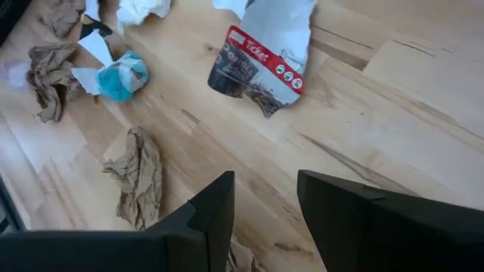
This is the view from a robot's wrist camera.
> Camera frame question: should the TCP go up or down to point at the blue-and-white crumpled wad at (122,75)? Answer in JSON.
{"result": "up"}
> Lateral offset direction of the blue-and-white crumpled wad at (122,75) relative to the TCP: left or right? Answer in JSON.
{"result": "left"}
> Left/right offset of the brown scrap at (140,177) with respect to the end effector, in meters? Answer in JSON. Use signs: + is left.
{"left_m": 0.111}
